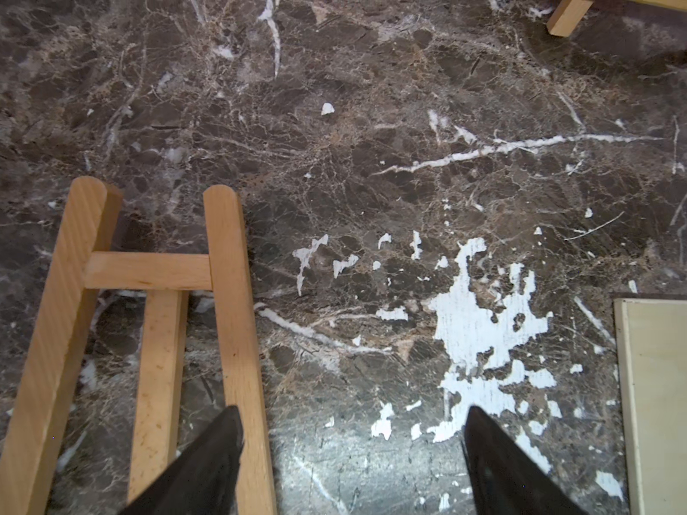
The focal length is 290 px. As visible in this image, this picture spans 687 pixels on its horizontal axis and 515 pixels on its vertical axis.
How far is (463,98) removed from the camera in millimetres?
234

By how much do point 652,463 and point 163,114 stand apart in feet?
1.424

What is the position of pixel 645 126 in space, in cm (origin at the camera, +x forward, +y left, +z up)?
(25.6, -27.8, 11.3)

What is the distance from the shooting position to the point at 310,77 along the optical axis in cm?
21.8

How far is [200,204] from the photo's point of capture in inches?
7.79

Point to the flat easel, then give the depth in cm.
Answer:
[150, 270], 16.0 cm

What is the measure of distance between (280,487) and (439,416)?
11.3cm

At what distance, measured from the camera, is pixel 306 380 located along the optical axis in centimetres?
19.3

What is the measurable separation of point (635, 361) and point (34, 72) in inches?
18.50

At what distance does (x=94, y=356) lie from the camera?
180mm

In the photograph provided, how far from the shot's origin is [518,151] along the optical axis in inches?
9.26

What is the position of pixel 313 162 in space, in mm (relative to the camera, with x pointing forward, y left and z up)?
(211, 22, 65)

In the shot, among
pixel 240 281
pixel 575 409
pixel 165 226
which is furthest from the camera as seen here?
pixel 575 409

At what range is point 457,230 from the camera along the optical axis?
8.65 inches

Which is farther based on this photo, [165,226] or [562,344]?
[562,344]

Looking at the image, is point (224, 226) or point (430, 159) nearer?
point (224, 226)

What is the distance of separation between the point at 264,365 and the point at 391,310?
0.092 meters

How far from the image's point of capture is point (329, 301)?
201 millimetres
